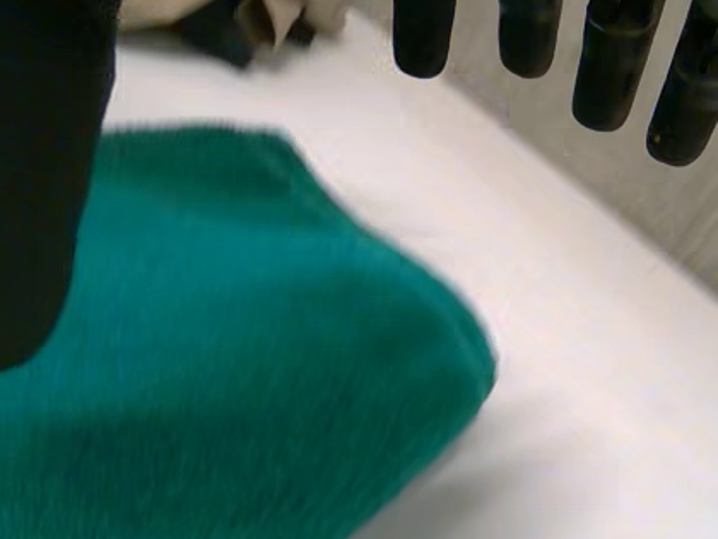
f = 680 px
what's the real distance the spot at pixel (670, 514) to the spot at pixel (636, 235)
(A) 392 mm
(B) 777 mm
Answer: A
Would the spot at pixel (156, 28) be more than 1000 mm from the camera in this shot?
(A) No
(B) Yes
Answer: A
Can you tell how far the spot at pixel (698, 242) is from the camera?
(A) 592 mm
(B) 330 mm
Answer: A
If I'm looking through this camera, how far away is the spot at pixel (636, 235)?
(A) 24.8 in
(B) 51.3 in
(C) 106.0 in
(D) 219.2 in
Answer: A
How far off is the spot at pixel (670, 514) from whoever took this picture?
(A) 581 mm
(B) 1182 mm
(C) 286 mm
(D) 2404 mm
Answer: C
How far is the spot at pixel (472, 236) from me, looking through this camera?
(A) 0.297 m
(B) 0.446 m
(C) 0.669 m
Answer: B
